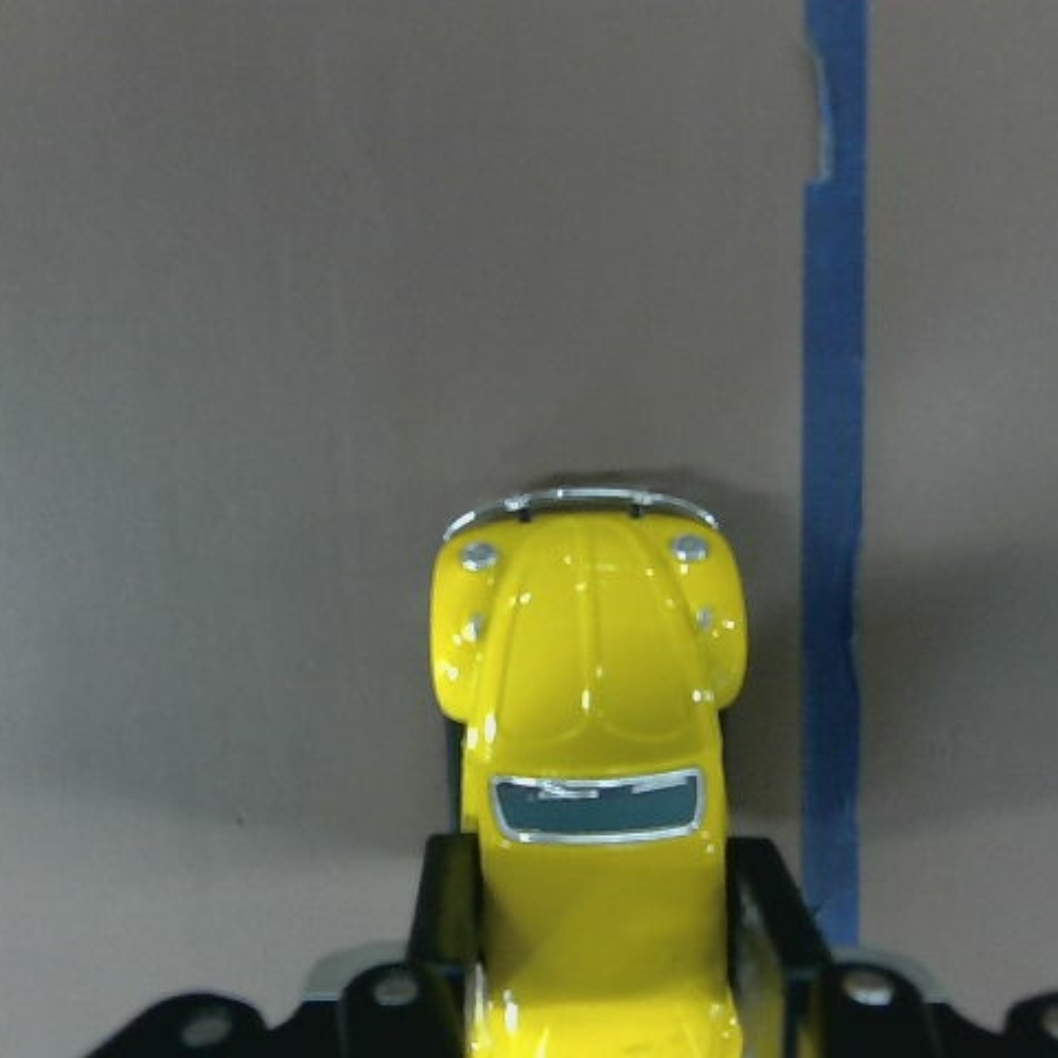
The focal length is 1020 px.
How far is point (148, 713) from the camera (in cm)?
17.3
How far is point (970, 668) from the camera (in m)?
0.174
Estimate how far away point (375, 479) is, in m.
0.168
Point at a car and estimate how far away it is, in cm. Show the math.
Pixel: (594, 662)
Opposite edges: (461, 773), (724, 773)
Span in pixels = 724 − 461 = 263 px
Actual span ≈ 3.7 cm
Depth = focal length × actual span ÷ span in pixels = 1020 × 3.7 ÷ 263 = 14.3 cm
